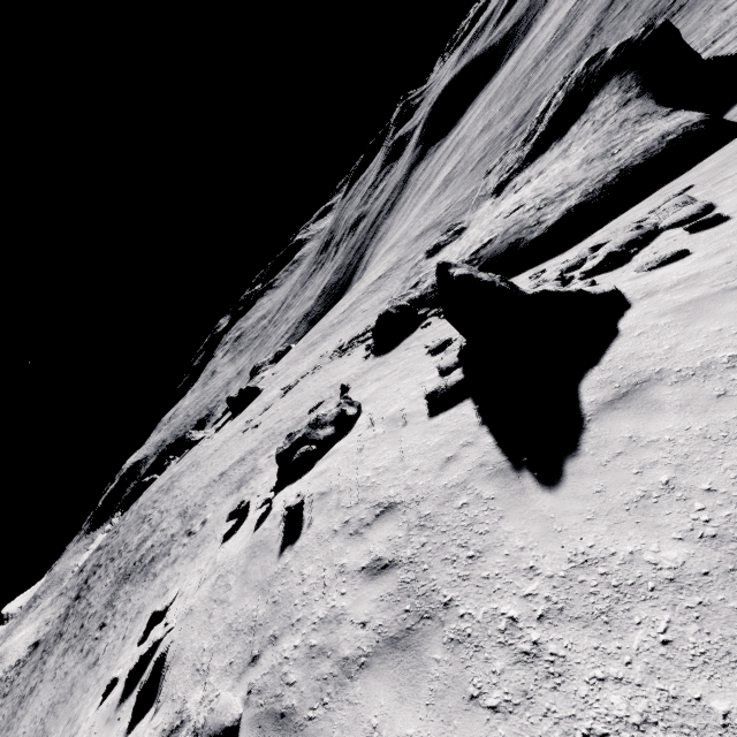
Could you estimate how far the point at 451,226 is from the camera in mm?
37250

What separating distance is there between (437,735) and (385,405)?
7.94 meters

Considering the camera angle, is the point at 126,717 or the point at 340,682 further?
the point at 126,717

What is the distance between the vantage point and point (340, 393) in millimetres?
18375

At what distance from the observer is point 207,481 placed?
25.5m

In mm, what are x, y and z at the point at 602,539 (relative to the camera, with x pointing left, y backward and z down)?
(-2429, -3820, 1773)

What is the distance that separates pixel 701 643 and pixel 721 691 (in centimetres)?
30

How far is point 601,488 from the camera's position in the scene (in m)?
4.29

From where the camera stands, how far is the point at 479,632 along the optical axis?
378 centimetres

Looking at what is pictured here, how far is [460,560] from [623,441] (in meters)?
2.53

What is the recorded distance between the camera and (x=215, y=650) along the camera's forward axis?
6379 mm

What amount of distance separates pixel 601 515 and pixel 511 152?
39516 mm

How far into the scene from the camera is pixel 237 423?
40.6 meters

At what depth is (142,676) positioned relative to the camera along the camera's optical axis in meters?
7.61

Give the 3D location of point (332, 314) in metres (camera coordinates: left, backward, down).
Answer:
(6.18, -62.78, -9.12)

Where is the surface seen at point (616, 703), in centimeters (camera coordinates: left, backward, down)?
(-188, -279, 254)

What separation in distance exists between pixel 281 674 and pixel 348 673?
3.76 feet

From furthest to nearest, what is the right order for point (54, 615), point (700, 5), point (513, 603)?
point (54, 615) → point (700, 5) → point (513, 603)

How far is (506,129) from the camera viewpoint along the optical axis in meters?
55.1

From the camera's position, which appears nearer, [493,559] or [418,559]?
[493,559]

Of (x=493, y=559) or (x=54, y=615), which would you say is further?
(x=54, y=615)

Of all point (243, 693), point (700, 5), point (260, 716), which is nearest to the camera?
point (260, 716)

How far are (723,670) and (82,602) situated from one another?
46341 millimetres
